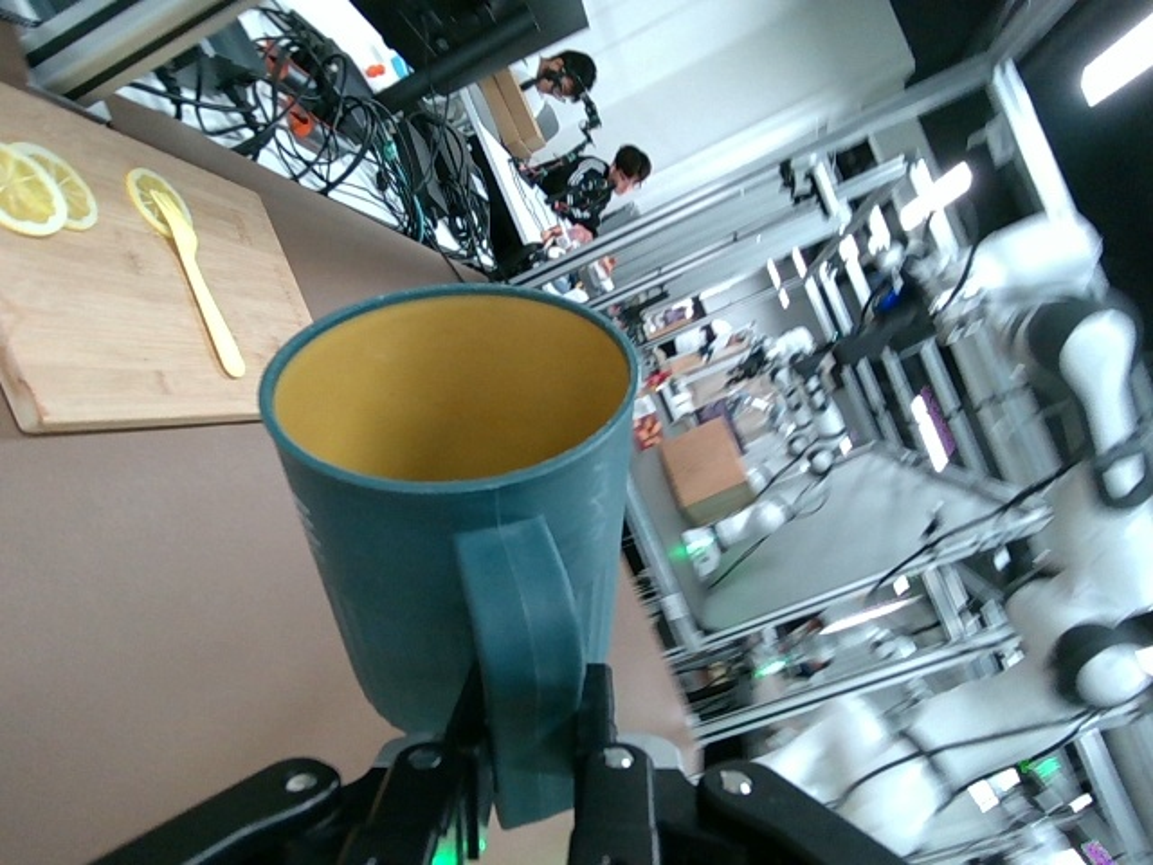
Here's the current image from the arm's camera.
What's nearer the camera in this picture, the fork at (199, 291) or the teal handle at (528, 669)?
[A] the fork [B] the teal handle
Answer:
B
How broad is the teal handle at (528, 669)?
[A] 0.032 m [B] 0.018 m [C] 0.056 m [D] 0.099 m
Answer:
B
The cutting board at (108, 307) — depth?
[A] 1.019 m [B] 0.463 m [C] 0.211 m
Answer:
B
